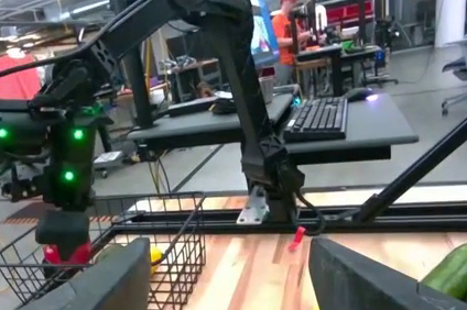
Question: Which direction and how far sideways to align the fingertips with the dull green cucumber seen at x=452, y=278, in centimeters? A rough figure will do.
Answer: Right by 29 cm.

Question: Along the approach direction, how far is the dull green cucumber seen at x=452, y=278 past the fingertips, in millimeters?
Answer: 261 mm.

